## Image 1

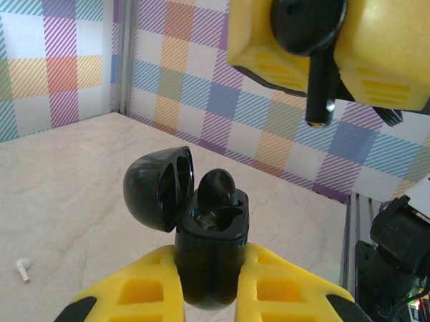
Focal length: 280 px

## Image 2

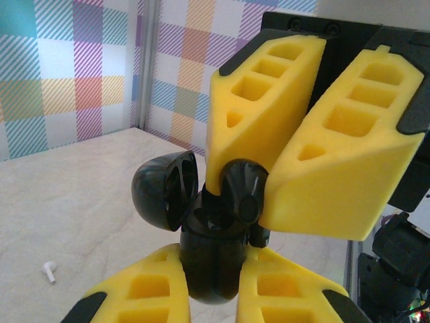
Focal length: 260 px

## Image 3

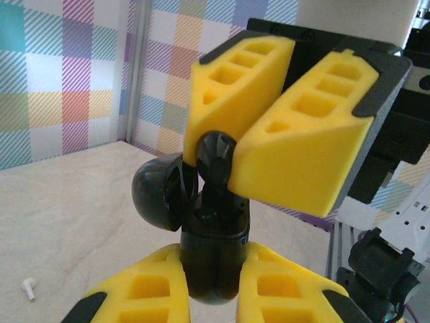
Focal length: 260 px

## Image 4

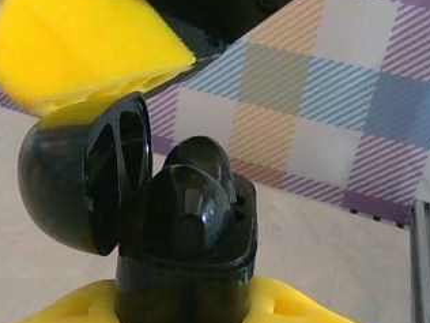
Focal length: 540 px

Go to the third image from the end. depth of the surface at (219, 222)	7.1 centimeters
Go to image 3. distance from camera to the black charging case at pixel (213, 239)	6.9 centimeters
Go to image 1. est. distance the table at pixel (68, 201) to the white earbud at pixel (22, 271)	15.6 centimeters
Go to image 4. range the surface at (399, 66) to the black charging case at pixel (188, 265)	66.8 centimeters
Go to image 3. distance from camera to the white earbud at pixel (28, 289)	34.5 centimeters
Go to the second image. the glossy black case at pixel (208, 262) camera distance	7.1 centimeters
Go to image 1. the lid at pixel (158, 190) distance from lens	7.2 centimeters
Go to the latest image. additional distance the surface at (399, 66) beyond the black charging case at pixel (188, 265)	61.1 centimeters
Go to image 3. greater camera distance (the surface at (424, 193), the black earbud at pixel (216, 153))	The surface at (424, 193)
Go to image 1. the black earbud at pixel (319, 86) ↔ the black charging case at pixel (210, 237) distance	4.3 centimeters
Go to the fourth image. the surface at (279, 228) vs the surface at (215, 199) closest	The surface at (215, 199)
